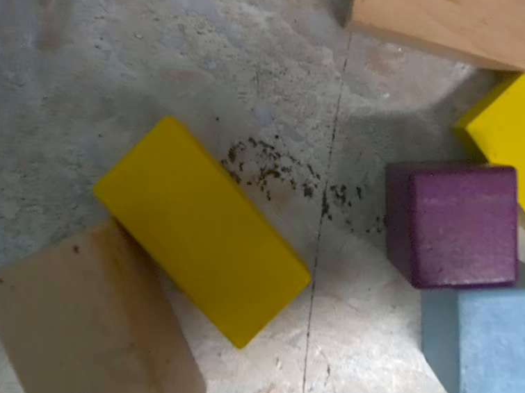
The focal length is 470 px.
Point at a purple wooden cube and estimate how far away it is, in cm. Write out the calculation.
Position in the image: (450, 228)
Endpoints: (452, 162), (452, 288)
Span in the image = 288 − 162 = 126 px
Real span ≈ 3.1 cm
Distance = focal length × real span / span in the image = 470 × 3.1 / 126 = 11.6 cm
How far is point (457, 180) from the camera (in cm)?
12.1
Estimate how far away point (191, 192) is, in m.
0.13
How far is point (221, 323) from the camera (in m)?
0.13
